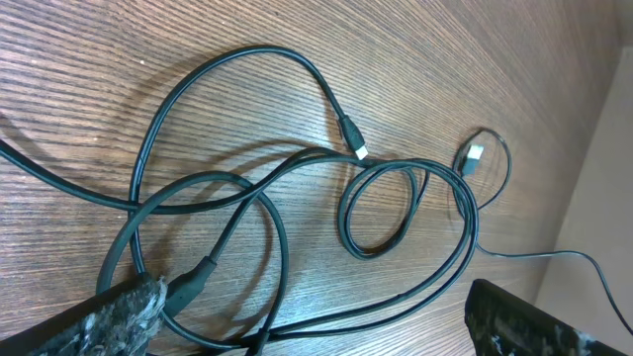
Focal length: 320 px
what depth is pixel (525, 293) at
a) 1.039 metres
b) 0.656 metres
b

Camera distance of pixel (326, 184)?
a) 0.200 metres
b) 0.370 metres
c) 1.273 metres
d) 0.686 metres
a

Which has more distance from the camera: pixel (456, 237) or pixel (136, 43)?
a) pixel (456, 237)
b) pixel (136, 43)
a

Tell me whether pixel (263, 61) is closer to the camera than pixel (529, 300).
a) No
b) Yes
b

Checking: how far is pixel (368, 118) from my camera right now?
a) 0.210 metres
b) 0.303 metres
a

What's the straight distance from pixel (456, 237) over to pixel (368, 118)?
a) 0.109 metres
b) 0.211 metres
b

